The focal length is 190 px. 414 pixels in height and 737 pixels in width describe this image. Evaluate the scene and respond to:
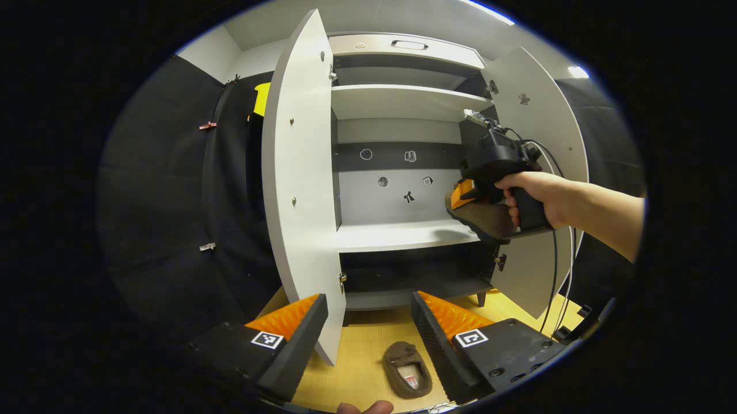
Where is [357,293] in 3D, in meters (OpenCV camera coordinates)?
(-0.032, 0.286, 0.495)

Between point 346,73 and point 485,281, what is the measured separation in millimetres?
947

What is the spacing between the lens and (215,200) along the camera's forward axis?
712 millimetres

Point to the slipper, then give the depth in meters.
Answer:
(481, 222), 0.234 meters

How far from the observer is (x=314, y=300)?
5.10 inches

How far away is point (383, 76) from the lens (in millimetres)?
528

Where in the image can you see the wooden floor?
(363, 356)

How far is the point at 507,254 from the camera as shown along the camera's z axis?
39.0 cm

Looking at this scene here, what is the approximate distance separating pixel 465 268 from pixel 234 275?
110.0 cm

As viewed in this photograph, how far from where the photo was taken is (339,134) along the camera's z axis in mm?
633

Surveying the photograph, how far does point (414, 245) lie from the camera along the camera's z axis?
42.3 centimetres

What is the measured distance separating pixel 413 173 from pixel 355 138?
0.265m

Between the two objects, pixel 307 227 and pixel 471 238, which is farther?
pixel 471 238

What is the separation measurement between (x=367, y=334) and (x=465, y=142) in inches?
33.52

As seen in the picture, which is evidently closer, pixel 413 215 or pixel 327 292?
pixel 327 292

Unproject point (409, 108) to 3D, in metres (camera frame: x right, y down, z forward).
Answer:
(0.141, -0.385, 0.529)

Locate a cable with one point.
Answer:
[554, 282]

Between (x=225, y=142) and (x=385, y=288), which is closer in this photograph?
(x=385, y=288)

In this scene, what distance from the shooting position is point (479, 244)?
0.547 metres

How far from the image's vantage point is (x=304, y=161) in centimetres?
22.7
